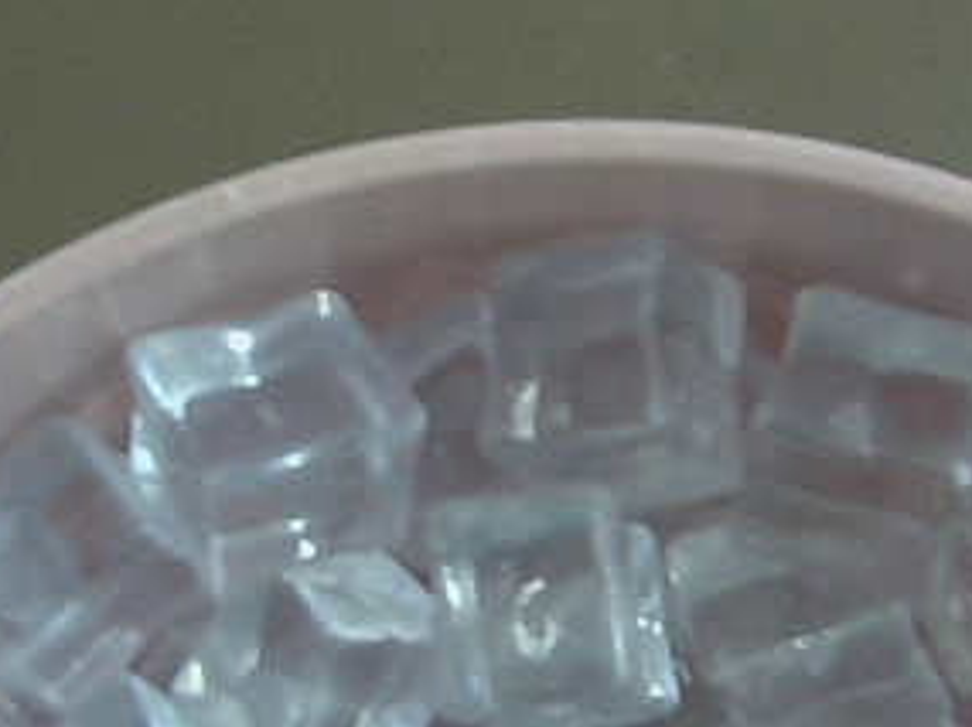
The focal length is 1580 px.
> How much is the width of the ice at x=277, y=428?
1.2 inches
